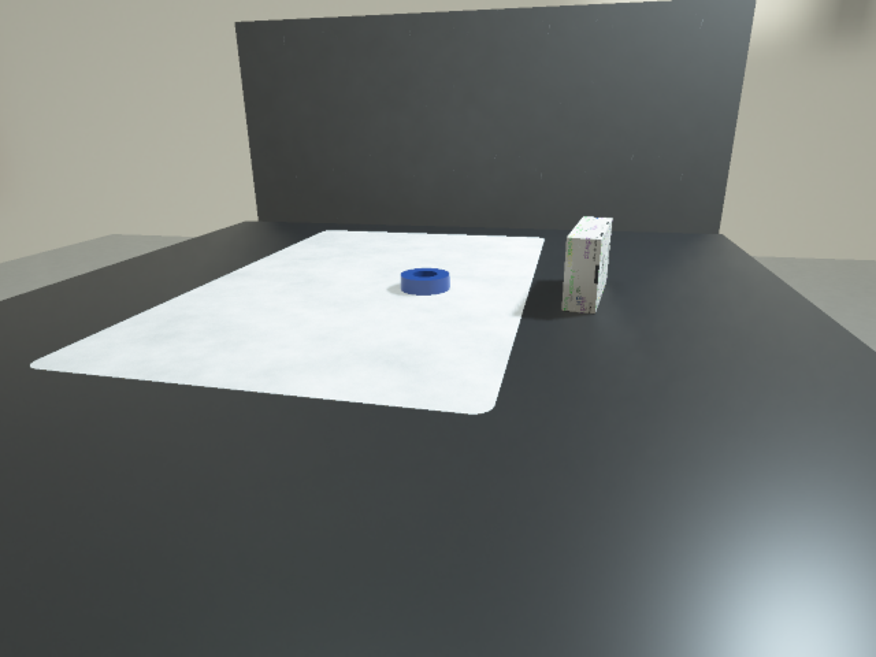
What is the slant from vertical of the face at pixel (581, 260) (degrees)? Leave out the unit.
0

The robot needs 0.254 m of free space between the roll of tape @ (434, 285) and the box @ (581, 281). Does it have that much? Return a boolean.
False

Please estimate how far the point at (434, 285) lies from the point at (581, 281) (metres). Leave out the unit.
0.177

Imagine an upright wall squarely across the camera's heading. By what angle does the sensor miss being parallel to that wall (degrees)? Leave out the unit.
20

